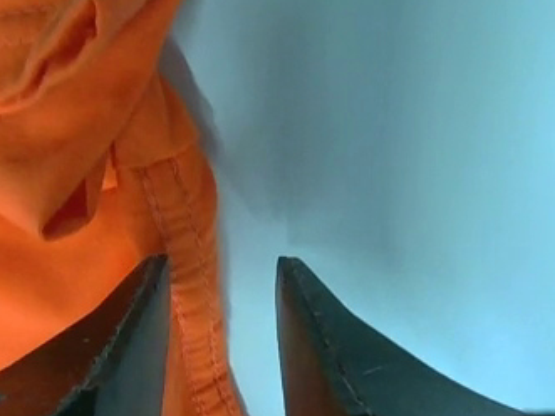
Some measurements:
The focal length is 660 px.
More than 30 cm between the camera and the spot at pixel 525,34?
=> nope
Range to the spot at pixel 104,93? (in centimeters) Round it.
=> 15 cm
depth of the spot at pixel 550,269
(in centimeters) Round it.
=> 16 cm
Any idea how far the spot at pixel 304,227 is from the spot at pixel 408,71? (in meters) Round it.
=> 0.05 m
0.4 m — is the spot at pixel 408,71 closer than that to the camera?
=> yep
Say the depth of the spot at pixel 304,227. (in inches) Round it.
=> 7 in
